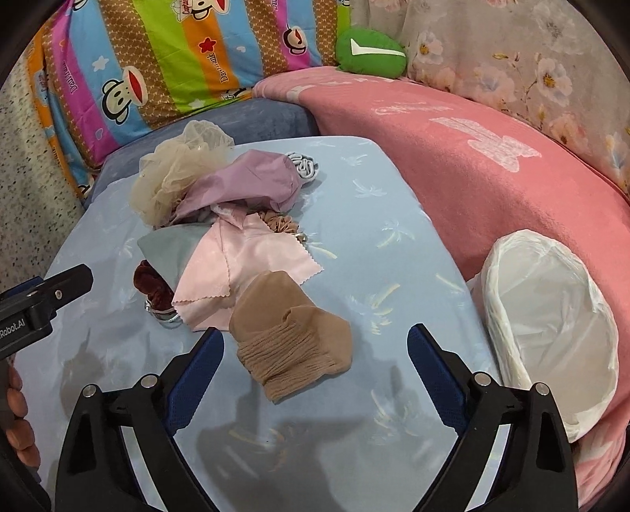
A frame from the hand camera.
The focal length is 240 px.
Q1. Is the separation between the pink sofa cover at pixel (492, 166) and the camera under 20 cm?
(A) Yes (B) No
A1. B

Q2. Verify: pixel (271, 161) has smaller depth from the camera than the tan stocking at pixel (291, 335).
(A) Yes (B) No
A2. B

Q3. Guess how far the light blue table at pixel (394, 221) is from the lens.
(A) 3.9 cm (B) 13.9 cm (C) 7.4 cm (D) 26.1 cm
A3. D

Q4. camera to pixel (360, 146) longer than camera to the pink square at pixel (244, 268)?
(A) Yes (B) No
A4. A

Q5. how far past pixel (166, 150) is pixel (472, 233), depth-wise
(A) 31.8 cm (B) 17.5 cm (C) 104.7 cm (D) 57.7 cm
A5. B

